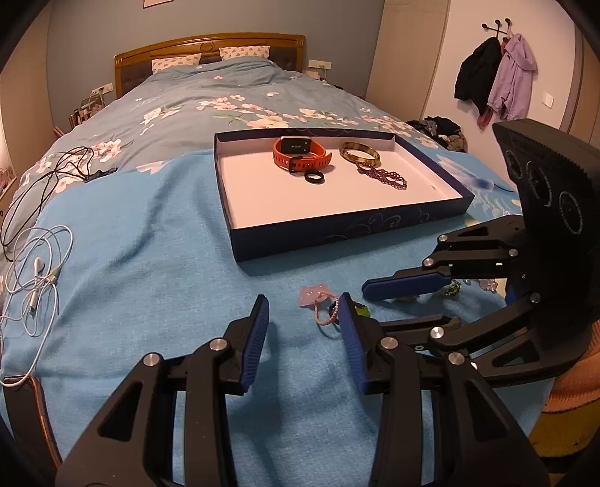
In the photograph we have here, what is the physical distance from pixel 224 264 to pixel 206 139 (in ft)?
1.24

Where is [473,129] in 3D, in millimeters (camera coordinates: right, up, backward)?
(1305, 853, -1242)

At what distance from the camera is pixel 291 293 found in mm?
154

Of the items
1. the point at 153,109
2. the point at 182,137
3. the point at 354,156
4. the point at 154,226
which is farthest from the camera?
the point at 153,109

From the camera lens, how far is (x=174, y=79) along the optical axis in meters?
1.17

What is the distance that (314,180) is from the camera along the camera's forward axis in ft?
0.81

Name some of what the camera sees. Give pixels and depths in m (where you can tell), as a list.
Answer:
- orange watch (300, 153)
- purple bead bracelet (382, 177)
- black ring (314, 177)
- dark blue tray (338, 233): 0.184 m
- pink cord ring (326, 317)
- bangle (360, 153)

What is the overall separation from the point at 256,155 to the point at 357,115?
30.88 inches

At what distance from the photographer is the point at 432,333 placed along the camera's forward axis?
0.10 metres

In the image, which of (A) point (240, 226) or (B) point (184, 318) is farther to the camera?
(A) point (240, 226)

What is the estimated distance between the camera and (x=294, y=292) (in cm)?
15.5

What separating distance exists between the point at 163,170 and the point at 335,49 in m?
2.52

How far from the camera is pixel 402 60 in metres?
1.60

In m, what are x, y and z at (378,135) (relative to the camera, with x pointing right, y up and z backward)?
(0.128, 0.179, -0.344)

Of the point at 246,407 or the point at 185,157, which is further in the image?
the point at 185,157

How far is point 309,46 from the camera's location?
1.69 meters

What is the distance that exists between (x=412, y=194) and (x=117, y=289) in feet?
1.07

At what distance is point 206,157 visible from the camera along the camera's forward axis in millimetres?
268
